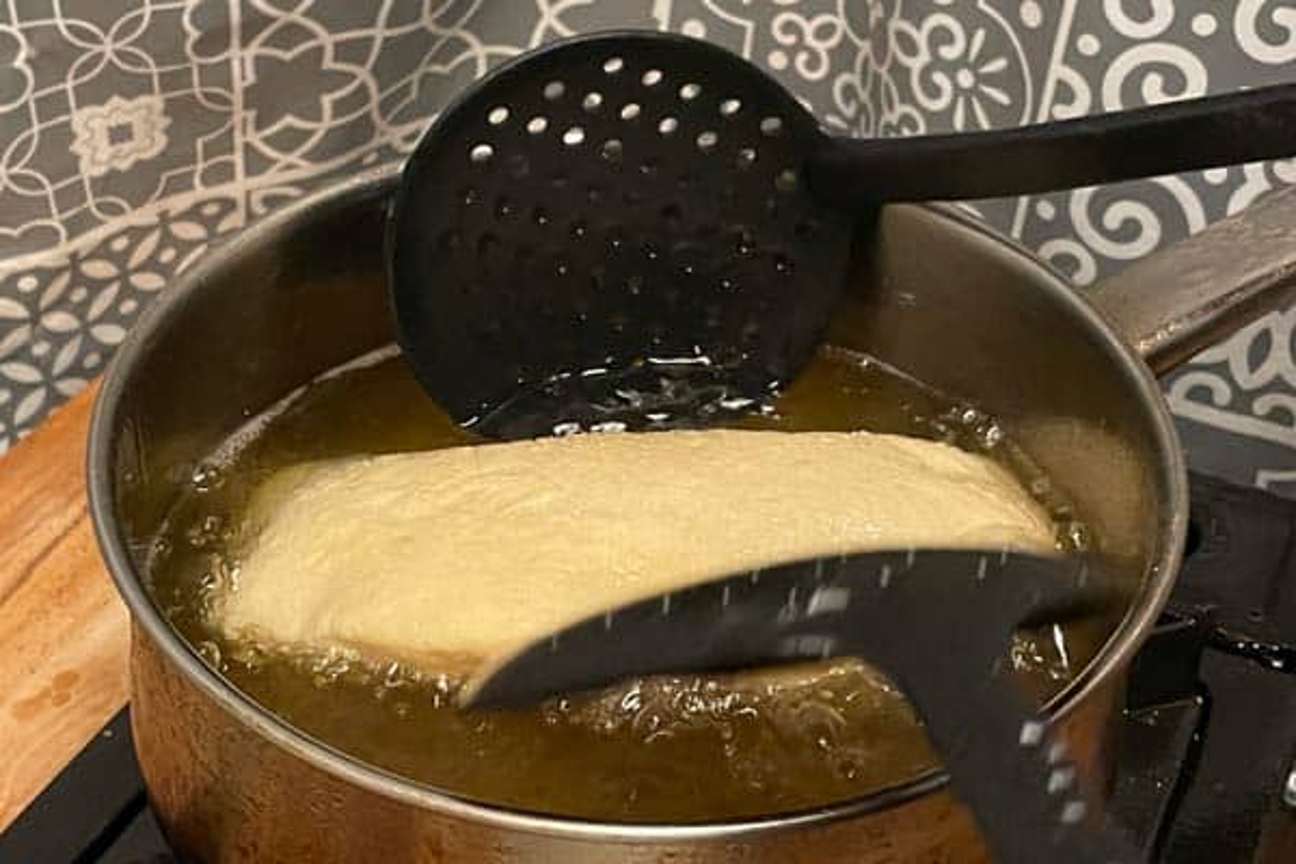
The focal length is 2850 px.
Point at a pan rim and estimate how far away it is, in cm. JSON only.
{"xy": [571, 824], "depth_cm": 45.3}
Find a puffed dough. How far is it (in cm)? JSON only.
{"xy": [582, 534], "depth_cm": 54.5}
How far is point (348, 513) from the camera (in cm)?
56.2
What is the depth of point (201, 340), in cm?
57.7
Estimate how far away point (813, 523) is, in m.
0.55
